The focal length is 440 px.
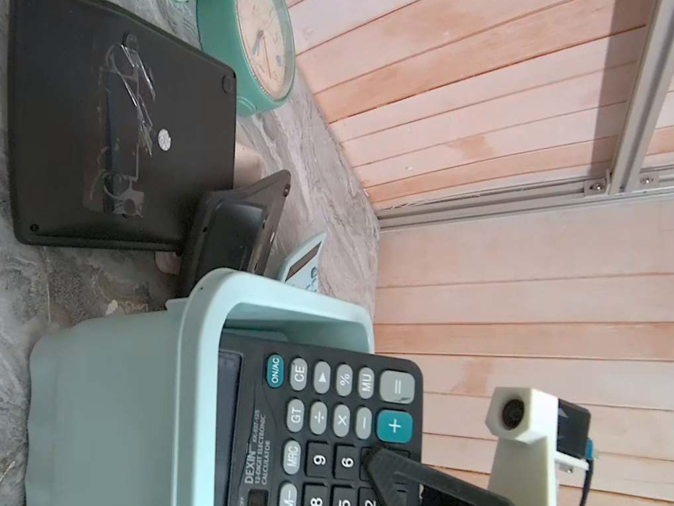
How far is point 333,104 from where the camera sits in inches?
28.27

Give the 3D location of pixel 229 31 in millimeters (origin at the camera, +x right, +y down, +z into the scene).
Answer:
(-94, -174, 391)

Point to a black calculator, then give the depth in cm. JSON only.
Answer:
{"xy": [325, 462], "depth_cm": 22.2}

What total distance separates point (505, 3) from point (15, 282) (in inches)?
23.21

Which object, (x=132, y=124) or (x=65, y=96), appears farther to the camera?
(x=132, y=124)

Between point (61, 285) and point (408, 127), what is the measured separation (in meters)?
0.619

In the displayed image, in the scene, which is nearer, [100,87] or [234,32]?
[100,87]

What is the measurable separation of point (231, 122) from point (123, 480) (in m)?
0.259

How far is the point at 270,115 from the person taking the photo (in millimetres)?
517

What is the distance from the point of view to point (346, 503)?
0.224 meters

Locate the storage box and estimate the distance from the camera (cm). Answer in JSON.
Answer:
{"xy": [111, 495], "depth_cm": 16.1}

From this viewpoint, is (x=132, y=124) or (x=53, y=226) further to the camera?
(x=132, y=124)

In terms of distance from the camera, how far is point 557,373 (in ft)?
2.607

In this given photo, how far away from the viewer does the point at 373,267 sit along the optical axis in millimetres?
866

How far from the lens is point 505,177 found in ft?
2.888

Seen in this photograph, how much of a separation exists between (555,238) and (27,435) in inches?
33.51

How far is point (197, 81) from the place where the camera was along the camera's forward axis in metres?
0.308

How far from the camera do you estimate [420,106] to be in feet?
2.384

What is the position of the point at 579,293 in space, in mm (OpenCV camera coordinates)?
(374, 69, 828)
